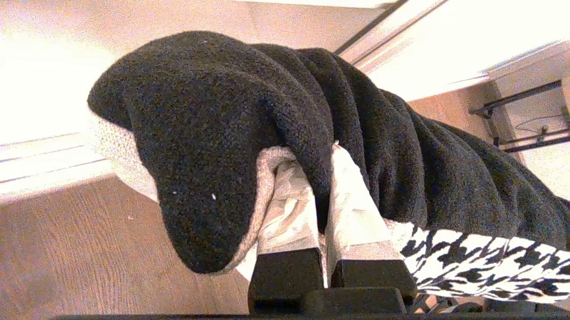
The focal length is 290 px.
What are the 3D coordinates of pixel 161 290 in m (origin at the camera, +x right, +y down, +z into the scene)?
(-0.314, 0.321, 0.725)

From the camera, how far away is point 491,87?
1.597 metres

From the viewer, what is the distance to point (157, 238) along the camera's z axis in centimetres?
75.2

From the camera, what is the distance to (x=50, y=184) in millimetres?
612

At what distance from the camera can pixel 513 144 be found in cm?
155.6

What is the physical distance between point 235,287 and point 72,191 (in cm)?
48.4

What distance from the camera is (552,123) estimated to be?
57.42 inches

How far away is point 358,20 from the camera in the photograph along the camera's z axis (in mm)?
557

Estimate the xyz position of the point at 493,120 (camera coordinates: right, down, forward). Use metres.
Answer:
(1.116, -0.230, 1.548)

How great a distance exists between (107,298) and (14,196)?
11.59 inches

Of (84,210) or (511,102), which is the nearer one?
(84,210)

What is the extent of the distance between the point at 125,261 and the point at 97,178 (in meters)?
0.213

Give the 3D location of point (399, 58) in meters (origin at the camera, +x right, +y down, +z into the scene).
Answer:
(0.209, -0.195, 0.533)

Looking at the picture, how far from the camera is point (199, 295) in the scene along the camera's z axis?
0.764 meters

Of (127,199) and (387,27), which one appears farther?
(127,199)

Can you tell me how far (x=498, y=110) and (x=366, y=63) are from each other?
56.40 inches

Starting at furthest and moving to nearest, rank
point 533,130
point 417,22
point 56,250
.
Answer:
point 533,130 → point 56,250 → point 417,22

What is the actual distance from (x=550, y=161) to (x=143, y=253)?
1909 millimetres

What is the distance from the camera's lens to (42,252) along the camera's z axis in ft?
2.065

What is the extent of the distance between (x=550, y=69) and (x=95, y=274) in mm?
2008

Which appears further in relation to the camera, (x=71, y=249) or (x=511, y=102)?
(x=511, y=102)

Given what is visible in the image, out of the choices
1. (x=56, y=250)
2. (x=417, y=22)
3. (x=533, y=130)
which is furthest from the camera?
(x=533, y=130)

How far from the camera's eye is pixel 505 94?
156.6 cm
